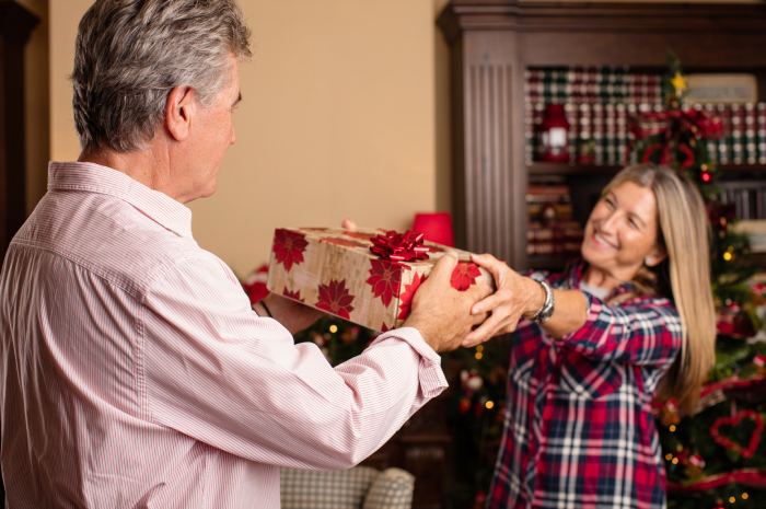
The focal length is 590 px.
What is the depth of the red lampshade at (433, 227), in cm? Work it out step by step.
Endpoints: (411, 229), (452, 229)
Real size ≈ 19.3 cm
Apparent size = 452 − 411 = 41 px
Depth = focal length × real size ÷ apparent size = 590 × 19.3 ÷ 41 = 277.7 cm
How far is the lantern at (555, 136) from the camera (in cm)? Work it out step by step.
Endpoints: (552, 103), (552, 161)
Real size ≈ 29.5 cm
Apparent size = 161 − 103 = 58 px
Depth = focal length × real size ÷ apparent size = 590 × 29.5 ÷ 58 = 300.1 cm
